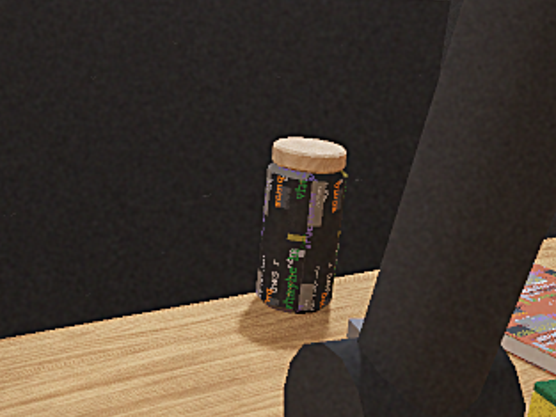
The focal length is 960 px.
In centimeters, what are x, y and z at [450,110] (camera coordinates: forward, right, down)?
(26.5, 4.7, -2.7)

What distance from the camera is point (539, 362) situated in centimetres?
70.6

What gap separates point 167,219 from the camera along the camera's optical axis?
3.823 feet

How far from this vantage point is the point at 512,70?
0.249 metres

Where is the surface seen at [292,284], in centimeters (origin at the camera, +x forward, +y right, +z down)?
(75.1, 1.1, 6.0)

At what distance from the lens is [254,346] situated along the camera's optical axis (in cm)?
69.5

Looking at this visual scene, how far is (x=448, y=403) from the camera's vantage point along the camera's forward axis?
30.2cm

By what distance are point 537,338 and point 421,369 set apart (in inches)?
18.06

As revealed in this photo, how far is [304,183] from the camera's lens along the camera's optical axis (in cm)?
72.8

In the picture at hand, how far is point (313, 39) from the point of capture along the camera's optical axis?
1.225m

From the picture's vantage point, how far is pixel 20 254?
3.478ft

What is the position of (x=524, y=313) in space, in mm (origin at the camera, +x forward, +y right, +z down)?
(773, 201, 85)

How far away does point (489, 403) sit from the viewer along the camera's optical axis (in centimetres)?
31.4
